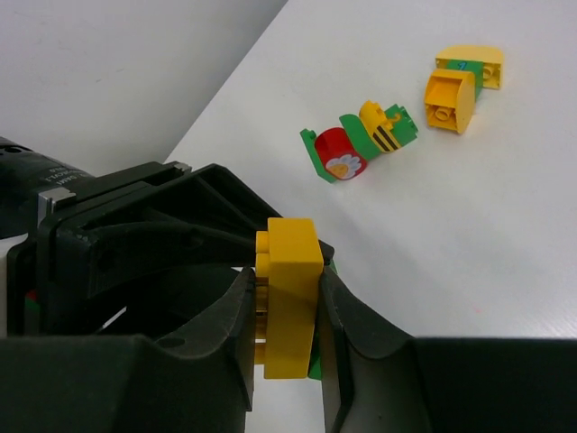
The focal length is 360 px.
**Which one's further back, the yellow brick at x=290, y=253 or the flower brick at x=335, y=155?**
The flower brick

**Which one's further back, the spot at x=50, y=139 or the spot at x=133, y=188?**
The spot at x=50, y=139

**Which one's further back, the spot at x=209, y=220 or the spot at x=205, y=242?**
The spot at x=209, y=220

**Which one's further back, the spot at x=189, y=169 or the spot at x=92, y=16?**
The spot at x=92, y=16

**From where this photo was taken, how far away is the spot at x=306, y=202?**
443mm

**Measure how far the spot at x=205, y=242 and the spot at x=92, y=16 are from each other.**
518mm

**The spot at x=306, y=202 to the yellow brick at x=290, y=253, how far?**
316mm

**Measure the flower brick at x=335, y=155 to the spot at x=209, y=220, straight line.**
221mm

